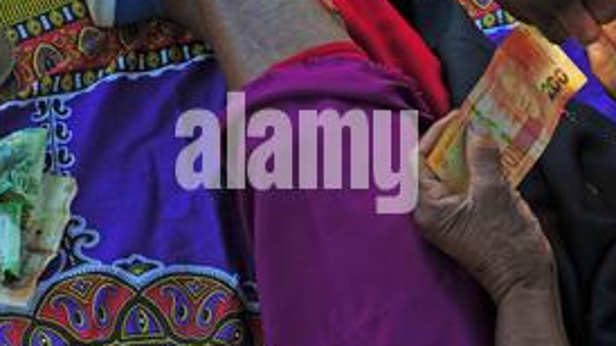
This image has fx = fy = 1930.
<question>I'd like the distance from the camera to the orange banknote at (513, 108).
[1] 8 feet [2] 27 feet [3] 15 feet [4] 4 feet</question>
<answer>4</answer>
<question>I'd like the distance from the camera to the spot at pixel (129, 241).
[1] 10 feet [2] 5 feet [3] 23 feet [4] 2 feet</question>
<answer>2</answer>
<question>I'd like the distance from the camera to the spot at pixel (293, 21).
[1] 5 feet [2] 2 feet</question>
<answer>1</answer>
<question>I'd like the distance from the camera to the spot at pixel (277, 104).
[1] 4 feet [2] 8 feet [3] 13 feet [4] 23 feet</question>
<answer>1</answer>
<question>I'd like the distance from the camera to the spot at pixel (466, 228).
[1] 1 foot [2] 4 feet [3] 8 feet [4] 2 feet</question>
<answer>2</answer>
